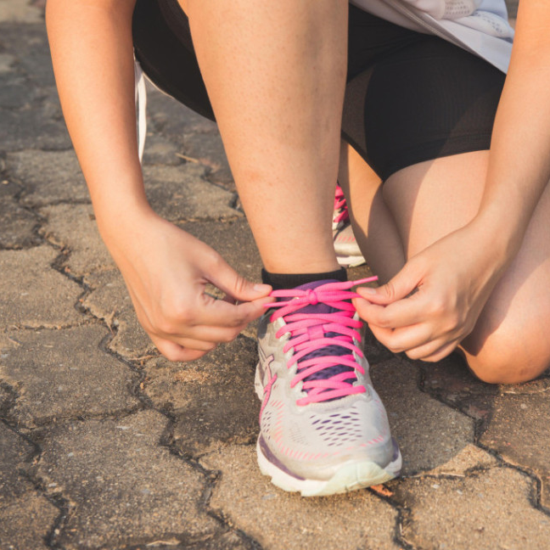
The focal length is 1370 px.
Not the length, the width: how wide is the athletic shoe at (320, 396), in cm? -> My estimate is 8.7 cm.
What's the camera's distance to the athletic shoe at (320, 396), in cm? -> That's 103.9 cm.
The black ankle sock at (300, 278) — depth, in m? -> About 1.077 m.
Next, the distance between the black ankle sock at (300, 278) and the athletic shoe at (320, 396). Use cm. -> ~9.9 cm
